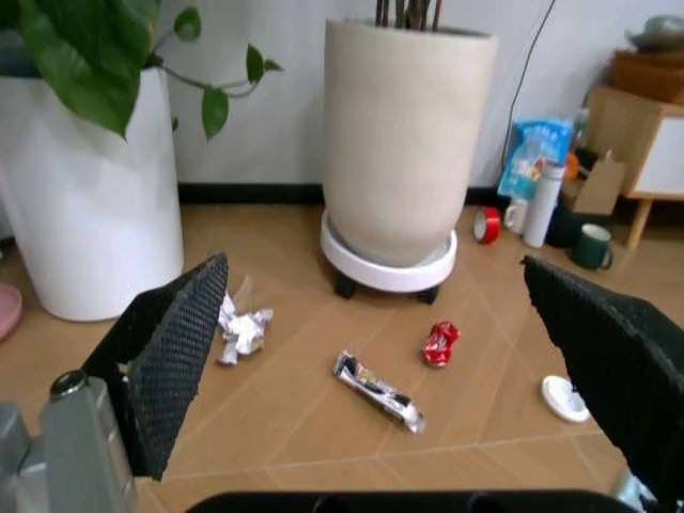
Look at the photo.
the white disc at (x=561, y=397) distance from viewpoint - 744 millimeters
camera depth of the red scrap at (x=439, y=342) - 788 millimeters
further back: the dark wrapper at (x=376, y=392) or the spot at (x=373, y=304) - the spot at (x=373, y=304)
the spot at (x=346, y=47) range from camera - 727 millimeters
range offset the spot at (x=518, y=403) behind the spot at (x=34, y=93) - 136 millimeters
Distance (the red scrap at (x=439, y=342), the dark wrapper at (x=376, y=392)) - 191 millimeters
range to the spot at (x=475, y=273) - 1081 millimeters
